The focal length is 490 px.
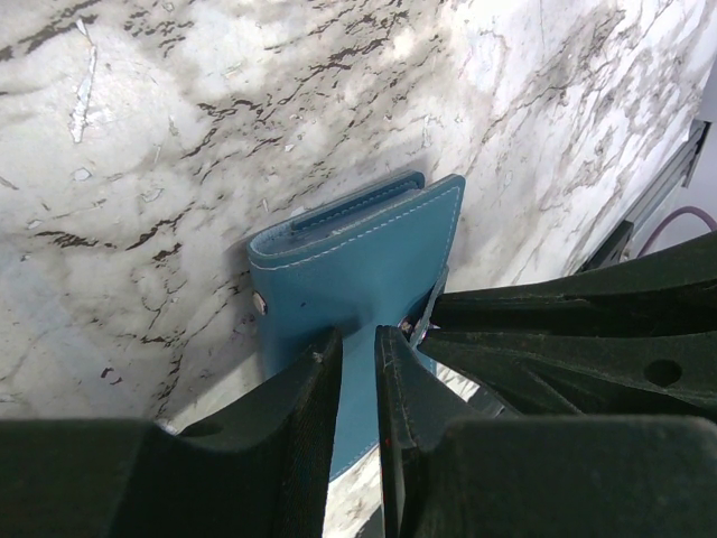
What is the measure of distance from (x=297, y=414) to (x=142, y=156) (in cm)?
6.0

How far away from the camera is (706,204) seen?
608 millimetres

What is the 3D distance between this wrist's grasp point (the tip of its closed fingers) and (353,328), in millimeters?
4

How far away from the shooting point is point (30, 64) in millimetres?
80

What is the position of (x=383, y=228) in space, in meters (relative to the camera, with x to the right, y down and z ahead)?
(0.007, -0.011, 0.137)

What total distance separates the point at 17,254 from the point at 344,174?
0.083 m

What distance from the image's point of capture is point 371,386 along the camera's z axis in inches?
6.87

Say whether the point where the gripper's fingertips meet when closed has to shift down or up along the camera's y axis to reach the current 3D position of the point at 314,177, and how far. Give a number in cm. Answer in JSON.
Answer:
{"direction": "up", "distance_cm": 4.6}

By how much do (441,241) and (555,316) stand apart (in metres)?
0.048

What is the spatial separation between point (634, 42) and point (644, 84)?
5.9 centimetres

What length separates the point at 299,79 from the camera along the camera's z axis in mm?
119

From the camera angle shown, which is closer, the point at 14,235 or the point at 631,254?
the point at 14,235

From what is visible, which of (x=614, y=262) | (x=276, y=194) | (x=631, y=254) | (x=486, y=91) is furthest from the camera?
(x=631, y=254)

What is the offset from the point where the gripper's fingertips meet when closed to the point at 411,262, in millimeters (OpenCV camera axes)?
(17, -22, 6)

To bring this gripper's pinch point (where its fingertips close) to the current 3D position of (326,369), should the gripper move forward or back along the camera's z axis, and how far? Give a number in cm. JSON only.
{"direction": "back", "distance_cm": 3.7}

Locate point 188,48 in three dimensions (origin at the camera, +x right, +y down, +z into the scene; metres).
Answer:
(-0.033, -0.043, 0.097)

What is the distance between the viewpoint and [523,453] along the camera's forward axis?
3.2 cm

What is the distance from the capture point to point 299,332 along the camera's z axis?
13.7 centimetres

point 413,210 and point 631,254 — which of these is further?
point 631,254

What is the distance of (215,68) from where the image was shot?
103mm

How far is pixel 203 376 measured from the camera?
13.7 cm

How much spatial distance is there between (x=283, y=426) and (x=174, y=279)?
0.058m

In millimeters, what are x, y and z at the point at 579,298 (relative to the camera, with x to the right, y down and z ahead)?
(74, 10, 159)

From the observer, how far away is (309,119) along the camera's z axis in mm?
126

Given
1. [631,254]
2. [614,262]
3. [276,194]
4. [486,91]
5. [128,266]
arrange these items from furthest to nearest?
[631,254] > [614,262] > [486,91] > [276,194] > [128,266]

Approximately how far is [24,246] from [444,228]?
0.115 metres

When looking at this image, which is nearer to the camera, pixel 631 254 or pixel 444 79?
pixel 444 79
